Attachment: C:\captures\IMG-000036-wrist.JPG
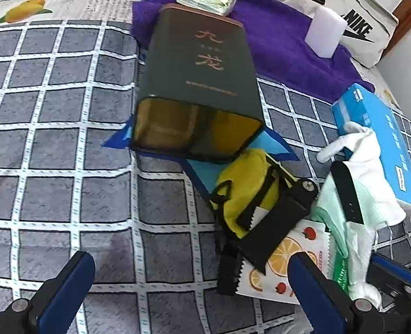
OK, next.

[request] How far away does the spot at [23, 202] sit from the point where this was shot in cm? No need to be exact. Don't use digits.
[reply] thirteen centimetres
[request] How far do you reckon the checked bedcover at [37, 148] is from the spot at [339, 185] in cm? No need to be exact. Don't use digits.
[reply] twenty-three centimetres
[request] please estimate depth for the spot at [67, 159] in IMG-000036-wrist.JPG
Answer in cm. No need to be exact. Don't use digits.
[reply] fifteen centimetres
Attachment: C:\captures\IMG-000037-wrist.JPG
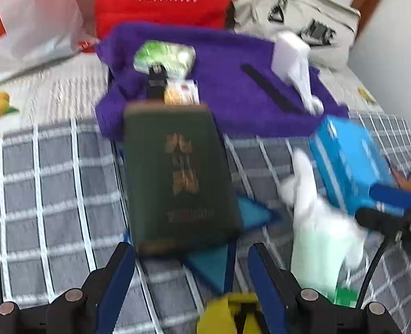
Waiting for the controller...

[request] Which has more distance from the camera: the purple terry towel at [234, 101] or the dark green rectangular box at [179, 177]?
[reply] the purple terry towel
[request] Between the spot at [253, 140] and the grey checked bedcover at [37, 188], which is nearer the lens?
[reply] the grey checked bedcover at [37, 188]
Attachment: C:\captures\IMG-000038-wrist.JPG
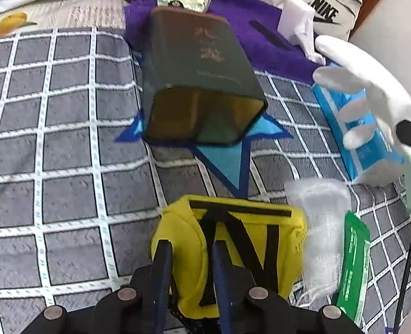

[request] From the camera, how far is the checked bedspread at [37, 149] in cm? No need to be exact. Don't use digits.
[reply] fifteen centimetres
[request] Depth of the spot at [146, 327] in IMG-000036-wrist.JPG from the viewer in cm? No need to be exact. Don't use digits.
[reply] twelve centimetres
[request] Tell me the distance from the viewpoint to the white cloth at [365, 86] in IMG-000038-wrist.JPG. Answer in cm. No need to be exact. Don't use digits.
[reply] fourteen centimetres
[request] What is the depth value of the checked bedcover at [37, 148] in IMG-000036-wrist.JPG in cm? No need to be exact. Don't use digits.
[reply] fifteen centimetres
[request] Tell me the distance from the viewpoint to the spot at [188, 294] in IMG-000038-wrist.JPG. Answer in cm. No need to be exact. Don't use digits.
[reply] eleven centimetres
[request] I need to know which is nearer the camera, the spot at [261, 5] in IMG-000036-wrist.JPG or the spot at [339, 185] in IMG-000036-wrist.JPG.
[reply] the spot at [339, 185] in IMG-000036-wrist.JPG
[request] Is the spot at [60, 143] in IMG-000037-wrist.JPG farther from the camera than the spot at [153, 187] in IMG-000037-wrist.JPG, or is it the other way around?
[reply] the spot at [60, 143] in IMG-000037-wrist.JPG
